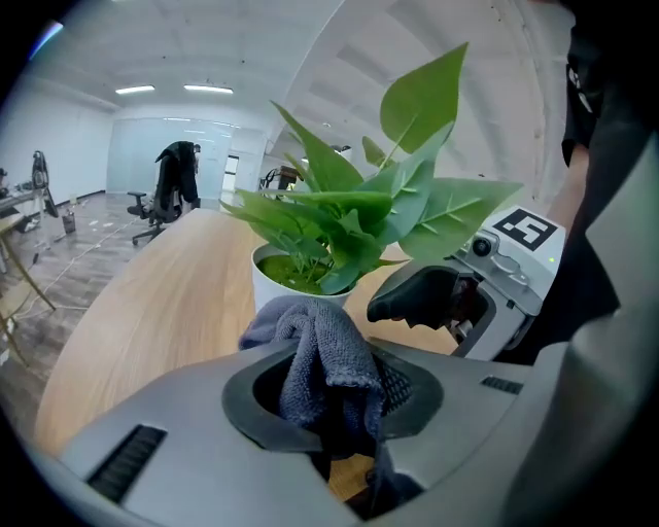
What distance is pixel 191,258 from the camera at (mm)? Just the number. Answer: 257
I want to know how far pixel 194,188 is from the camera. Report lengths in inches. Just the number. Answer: 51.8
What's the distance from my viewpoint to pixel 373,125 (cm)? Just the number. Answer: 357.8
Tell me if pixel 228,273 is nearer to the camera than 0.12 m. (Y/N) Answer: N
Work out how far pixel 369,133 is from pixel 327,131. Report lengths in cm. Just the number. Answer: 138.8
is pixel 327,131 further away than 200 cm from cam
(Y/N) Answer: Y
